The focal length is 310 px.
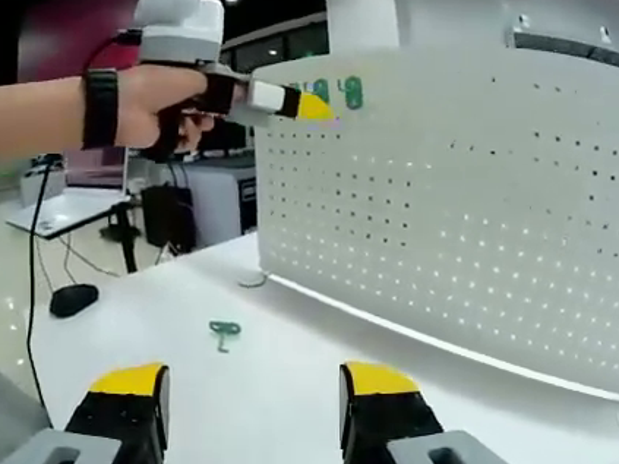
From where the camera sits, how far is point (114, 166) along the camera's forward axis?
2.157 ft

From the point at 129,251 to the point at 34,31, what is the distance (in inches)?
30.83

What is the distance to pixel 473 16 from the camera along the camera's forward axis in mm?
1919

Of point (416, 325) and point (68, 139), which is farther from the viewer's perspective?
point (416, 325)

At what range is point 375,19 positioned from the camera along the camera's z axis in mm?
2215

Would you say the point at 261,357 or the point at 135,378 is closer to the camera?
the point at 135,378

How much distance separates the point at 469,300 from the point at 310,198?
0.879 ft

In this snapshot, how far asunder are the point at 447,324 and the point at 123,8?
853 millimetres

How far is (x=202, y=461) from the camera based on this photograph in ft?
0.680

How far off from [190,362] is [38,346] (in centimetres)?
24.0

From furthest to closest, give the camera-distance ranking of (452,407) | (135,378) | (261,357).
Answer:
1. (261,357)
2. (452,407)
3. (135,378)

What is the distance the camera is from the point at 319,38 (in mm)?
3344

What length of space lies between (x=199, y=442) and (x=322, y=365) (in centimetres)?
17.2

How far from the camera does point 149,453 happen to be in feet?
0.189

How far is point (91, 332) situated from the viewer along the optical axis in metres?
0.351

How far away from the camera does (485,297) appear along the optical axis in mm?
329

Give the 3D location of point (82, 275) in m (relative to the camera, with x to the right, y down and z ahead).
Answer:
(-1.794, 0.377, 1.976)

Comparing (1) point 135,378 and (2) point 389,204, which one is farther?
(2) point 389,204

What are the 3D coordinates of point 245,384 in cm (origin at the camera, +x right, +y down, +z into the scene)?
(-6.6, 17.3, 31.4)

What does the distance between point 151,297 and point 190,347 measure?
161 millimetres

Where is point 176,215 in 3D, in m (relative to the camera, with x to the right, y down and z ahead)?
(-1.157, -0.139, 2.523)

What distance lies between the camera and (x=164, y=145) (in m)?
0.231

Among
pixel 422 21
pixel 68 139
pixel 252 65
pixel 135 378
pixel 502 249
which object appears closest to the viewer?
pixel 135 378
